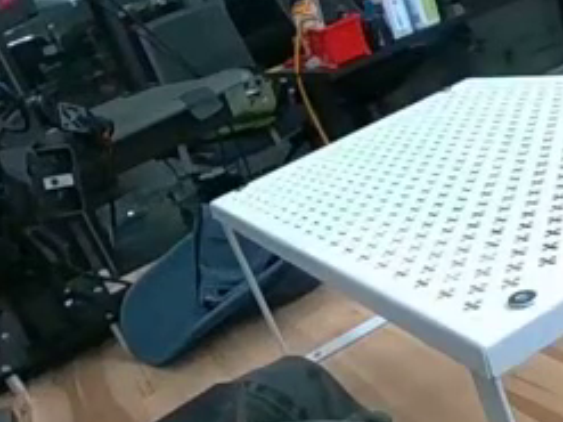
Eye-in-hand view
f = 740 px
lens-to-surface at [283, 172] distance - 48.4 cm
farther object (the surface at [532, 325] | the surface at [10, 1]) - The surface at [10, 1]
farther target (the surface at [151, 140], the surface at [557, 37]) - The surface at [557, 37]
shallower of the surface at [238, 44] and the surface at [49, 195] - The surface at [49, 195]
3D distance between the surface at [49, 195] and the surface at [283, 172] - 22.3 cm
